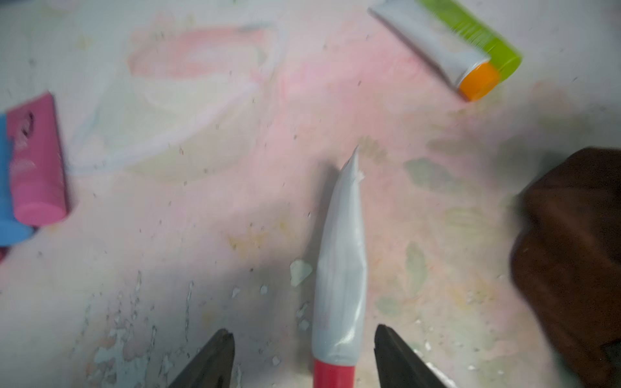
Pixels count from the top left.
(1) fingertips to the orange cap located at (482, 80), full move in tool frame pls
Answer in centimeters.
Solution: right 16.9, then up 9.2, then forward 17.2
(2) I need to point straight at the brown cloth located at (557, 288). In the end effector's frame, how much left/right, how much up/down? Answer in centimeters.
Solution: right 18.5, then down 3.6
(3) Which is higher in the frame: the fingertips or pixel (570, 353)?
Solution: the fingertips
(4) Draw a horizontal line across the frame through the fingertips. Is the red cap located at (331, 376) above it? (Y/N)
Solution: N
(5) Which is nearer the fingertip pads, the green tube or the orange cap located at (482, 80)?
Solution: orange cap
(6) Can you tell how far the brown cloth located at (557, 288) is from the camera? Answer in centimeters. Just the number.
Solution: 15.8
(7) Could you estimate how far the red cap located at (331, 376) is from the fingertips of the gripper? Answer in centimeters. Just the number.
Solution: 6.8
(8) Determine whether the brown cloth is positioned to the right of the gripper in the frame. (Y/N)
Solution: Y
